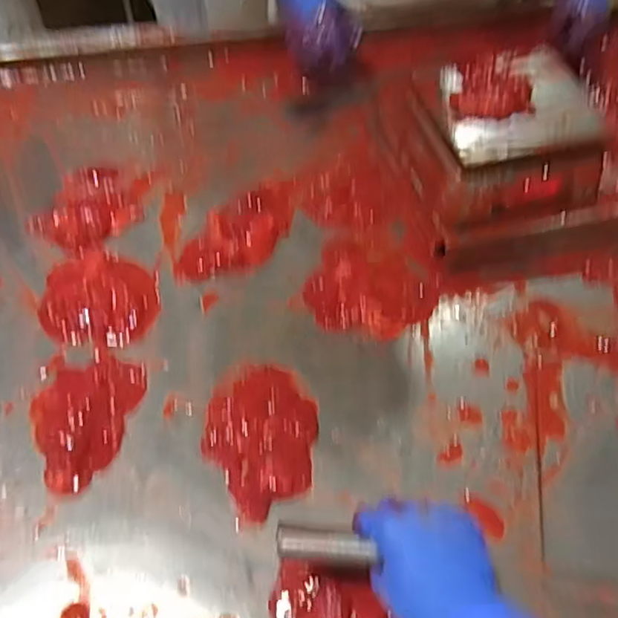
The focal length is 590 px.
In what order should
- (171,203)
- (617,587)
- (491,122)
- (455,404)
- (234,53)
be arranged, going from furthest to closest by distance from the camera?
1. (234,53)
2. (171,203)
3. (491,122)
4. (455,404)
5. (617,587)

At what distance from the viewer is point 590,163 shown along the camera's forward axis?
797 millimetres

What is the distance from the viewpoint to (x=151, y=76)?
967 millimetres

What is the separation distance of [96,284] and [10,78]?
42.2 centimetres

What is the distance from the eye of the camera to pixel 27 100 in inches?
35.52

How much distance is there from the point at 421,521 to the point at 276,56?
822mm

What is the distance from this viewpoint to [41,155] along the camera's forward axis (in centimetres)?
86.6

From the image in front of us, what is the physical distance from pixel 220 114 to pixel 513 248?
1.616ft

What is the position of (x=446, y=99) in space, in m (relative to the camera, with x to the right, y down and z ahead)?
(0.181, -0.277, 0.786)

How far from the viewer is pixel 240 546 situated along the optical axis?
57.7 cm

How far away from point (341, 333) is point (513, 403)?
0.706 feet

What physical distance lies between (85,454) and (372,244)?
1.448 ft

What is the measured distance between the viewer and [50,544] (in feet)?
1.877

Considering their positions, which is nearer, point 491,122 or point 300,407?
point 300,407

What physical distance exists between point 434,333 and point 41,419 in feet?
1.535

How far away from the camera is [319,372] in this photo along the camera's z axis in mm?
695

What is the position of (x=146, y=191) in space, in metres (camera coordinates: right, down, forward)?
(-0.228, -0.166, 0.835)

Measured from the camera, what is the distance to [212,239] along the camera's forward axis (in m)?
0.802

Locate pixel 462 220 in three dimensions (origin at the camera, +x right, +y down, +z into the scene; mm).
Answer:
(203, -117, 784)

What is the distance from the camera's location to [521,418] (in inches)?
26.41

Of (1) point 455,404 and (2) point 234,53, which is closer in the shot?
(1) point 455,404

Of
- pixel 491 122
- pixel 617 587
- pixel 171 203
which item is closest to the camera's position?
pixel 617 587

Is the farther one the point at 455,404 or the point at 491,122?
the point at 491,122
